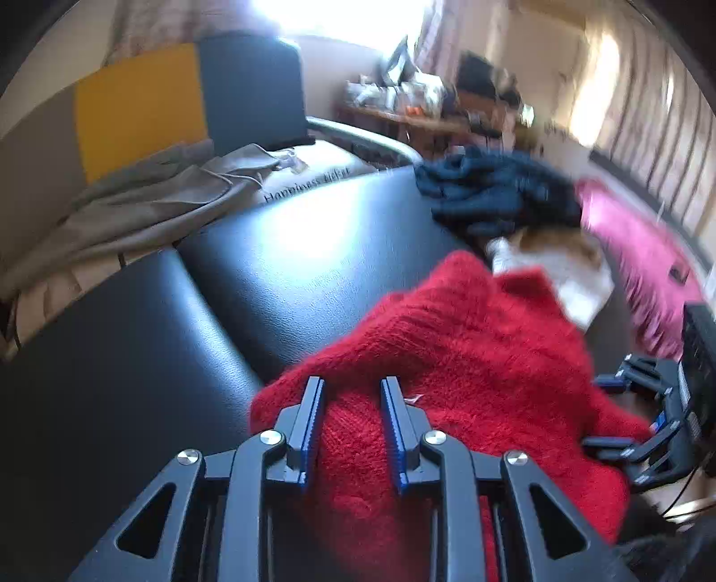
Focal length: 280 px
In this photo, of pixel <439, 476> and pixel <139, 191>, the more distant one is pixel <139, 191>.
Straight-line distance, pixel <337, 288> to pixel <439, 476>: 20.9 centimeters.
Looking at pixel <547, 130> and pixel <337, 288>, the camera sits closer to pixel <337, 288>.
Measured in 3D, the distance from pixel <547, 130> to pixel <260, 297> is 306.7 centimeters.
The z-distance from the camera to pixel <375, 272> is 27.9 centimeters.
